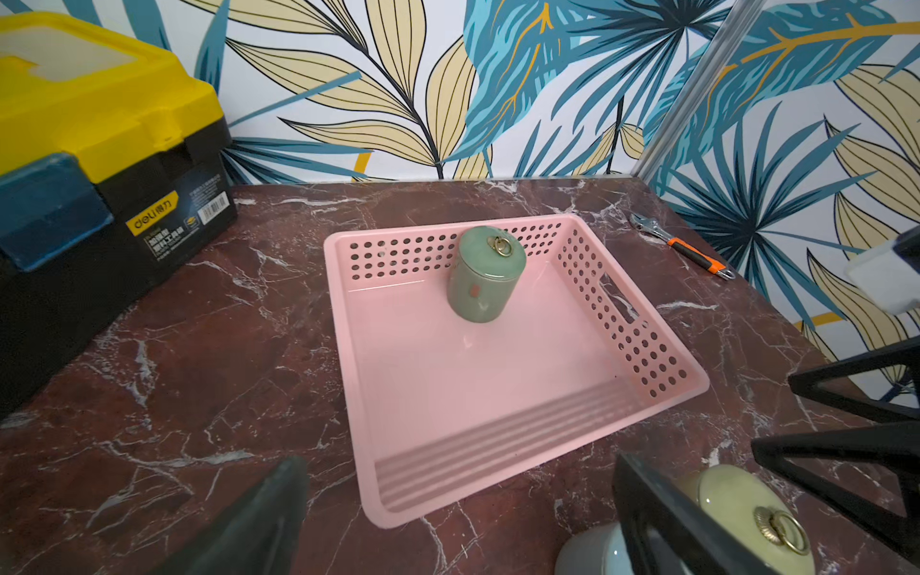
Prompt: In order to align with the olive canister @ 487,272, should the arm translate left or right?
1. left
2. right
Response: 2

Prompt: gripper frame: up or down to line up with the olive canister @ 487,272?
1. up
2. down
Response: 2

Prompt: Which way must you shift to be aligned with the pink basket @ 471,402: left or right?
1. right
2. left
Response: 1

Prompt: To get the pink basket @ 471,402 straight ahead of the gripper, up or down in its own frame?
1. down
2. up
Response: 1

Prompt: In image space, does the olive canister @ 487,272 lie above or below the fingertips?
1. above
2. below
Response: 1

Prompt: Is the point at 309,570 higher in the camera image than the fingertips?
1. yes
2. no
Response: 2

